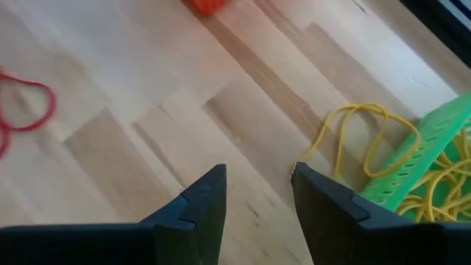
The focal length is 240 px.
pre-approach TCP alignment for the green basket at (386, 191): 0.072 metres right, 0.022 metres down
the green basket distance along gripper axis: 0.018 metres
